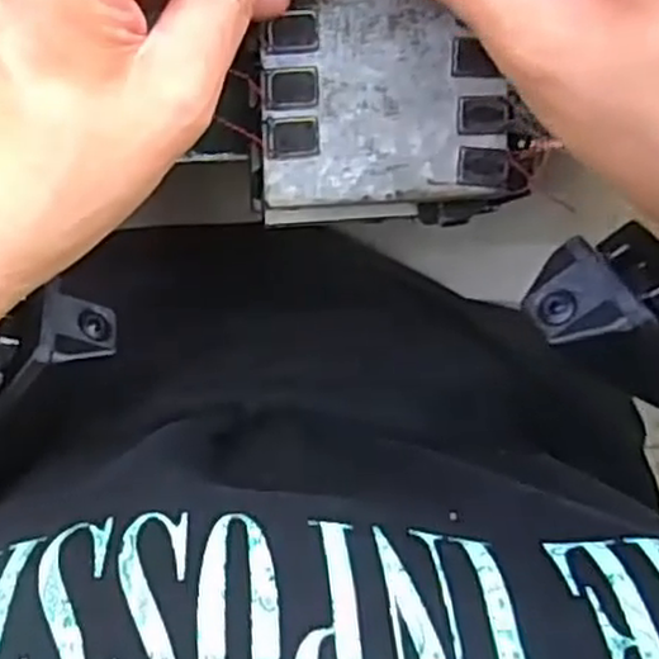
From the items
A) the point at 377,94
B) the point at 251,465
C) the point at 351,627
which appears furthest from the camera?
the point at 251,465

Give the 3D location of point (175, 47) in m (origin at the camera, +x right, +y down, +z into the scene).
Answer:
(-0.037, -0.069, 0.206)

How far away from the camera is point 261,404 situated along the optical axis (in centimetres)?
37.7

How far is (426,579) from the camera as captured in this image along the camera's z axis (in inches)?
9.50

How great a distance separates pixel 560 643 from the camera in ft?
0.766

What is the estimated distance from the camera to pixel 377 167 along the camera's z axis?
0.953 ft

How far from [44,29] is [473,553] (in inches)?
6.74

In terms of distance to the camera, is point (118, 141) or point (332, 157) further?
point (332, 157)

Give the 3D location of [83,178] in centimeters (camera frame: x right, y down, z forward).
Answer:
(-5.8, -3.6, 20.2)

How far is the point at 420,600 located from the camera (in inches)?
9.30

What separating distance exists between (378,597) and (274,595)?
2.5 cm

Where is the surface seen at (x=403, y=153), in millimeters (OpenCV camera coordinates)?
(24, -58, 291)

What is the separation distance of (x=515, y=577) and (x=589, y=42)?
0.133 m

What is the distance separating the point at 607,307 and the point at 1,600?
0.179 meters

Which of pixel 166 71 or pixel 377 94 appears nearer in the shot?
pixel 166 71

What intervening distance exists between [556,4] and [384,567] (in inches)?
5.72

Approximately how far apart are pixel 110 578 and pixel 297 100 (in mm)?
149

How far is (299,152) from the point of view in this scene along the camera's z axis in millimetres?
281

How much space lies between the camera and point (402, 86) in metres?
0.284

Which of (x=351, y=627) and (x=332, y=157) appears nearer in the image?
(x=351, y=627)

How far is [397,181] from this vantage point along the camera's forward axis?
29.3cm

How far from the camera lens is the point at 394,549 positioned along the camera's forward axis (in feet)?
0.818

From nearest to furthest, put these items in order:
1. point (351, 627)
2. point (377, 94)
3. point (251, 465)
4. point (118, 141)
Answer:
point (118, 141) < point (351, 627) < point (377, 94) < point (251, 465)
